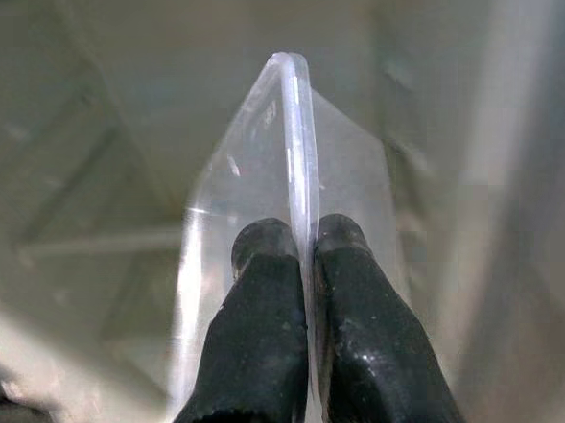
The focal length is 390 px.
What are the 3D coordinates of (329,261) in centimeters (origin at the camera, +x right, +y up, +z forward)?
(0.9, -0.9, 7.5)

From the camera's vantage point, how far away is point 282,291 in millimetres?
66

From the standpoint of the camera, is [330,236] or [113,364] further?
[113,364]

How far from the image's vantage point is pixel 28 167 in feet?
1.221

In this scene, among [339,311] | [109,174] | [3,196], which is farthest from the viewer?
[109,174]

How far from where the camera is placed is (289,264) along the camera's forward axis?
0.245 ft

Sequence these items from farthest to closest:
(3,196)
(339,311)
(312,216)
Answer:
(3,196), (312,216), (339,311)

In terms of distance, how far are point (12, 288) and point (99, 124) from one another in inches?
8.33

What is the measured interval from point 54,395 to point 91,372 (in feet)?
0.149

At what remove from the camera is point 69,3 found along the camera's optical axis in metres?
0.414

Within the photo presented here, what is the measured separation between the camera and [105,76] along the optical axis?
1.562 ft

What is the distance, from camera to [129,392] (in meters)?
0.479

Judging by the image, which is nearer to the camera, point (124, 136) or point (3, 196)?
point (3, 196)

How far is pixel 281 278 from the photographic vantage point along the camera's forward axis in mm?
69

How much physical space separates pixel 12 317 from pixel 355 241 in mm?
380

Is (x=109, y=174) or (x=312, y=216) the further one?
(x=109, y=174)

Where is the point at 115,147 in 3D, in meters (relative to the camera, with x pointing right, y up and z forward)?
(-0.212, 0.082, 0.487)

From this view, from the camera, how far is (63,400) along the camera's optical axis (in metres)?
0.395

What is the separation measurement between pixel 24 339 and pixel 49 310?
0.034m

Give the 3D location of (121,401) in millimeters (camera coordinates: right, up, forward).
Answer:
(-197, -231, 468)

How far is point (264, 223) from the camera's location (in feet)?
0.311

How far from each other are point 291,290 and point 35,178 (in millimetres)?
400

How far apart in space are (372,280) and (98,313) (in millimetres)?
452
